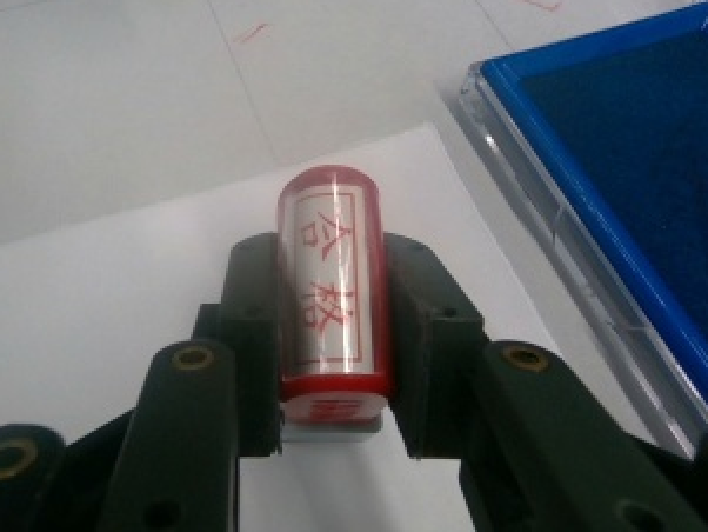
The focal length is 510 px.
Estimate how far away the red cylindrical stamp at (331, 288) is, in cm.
8.8
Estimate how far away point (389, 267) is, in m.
0.088
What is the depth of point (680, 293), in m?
0.121
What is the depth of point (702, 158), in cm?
13.7
